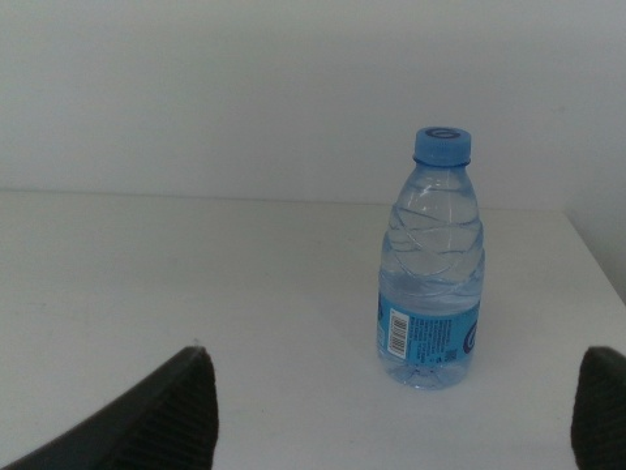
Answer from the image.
Prompt: Would the blue cap at 441,142 have to move leftward in the picture to reach its centre?
A) yes B) no
Response: A

Prompt: If this photo were printed and then turned round through a half circle, which side would the bottle at 433,240 be on, left or right?
A) right B) left
Response: B

